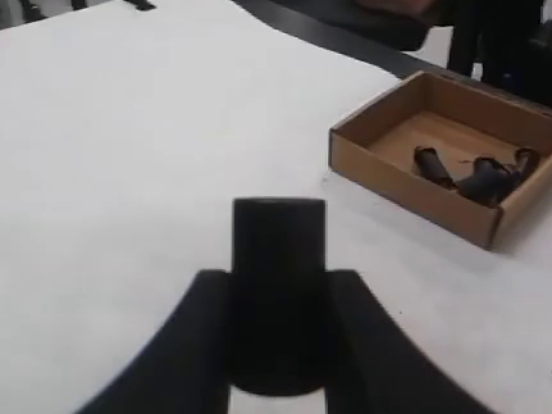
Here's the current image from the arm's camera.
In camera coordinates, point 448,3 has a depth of 1.567m.
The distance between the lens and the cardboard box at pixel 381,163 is 0.497m.
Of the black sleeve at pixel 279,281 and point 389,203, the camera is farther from point 389,203.
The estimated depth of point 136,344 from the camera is 0.397m.
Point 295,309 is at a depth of 0.111m.
